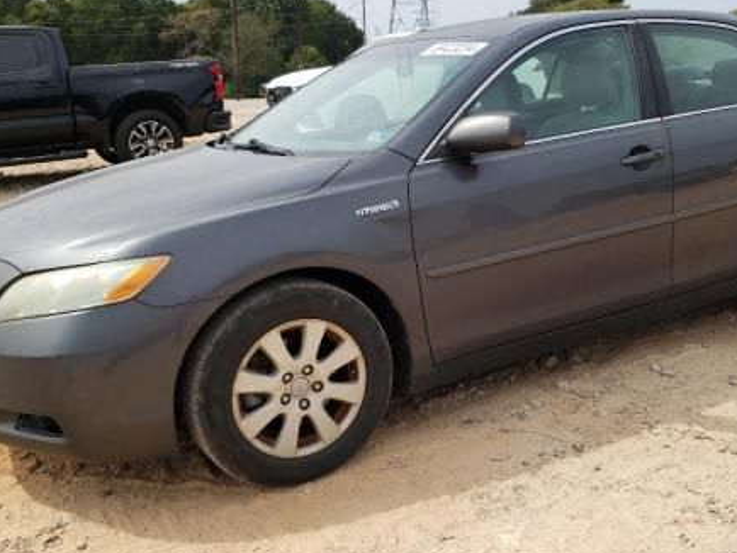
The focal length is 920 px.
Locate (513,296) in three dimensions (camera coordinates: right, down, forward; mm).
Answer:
(575, 77, 3602)

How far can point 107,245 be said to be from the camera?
3.02 m

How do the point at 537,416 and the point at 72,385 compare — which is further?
the point at 537,416

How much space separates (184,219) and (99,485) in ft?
3.40

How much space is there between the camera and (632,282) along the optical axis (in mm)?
3925

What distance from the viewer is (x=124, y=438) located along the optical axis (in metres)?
3.01

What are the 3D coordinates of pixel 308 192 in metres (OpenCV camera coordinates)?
(-0.21, -0.30, 3.28)

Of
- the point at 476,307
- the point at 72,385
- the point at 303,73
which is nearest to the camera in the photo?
the point at 72,385

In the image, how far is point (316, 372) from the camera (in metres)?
3.18

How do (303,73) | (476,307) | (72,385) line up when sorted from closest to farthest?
1. (72,385)
2. (476,307)
3. (303,73)

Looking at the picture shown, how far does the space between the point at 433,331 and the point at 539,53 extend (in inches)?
51.5

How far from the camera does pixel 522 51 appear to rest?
378cm

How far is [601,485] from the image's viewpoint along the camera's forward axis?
10.2ft

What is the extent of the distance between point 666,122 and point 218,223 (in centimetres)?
210

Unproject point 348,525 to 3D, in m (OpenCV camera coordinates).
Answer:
(-0.06, 0.81, 2.99)

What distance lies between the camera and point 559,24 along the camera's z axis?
3970mm

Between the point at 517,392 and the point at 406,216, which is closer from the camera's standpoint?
the point at 406,216

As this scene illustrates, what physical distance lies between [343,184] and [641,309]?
154 cm

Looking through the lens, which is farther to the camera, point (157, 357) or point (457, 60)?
point (457, 60)

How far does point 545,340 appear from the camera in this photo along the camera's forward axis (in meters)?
3.76

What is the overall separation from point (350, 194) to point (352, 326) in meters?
0.48

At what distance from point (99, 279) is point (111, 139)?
8634mm

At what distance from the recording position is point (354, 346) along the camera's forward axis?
3.23m
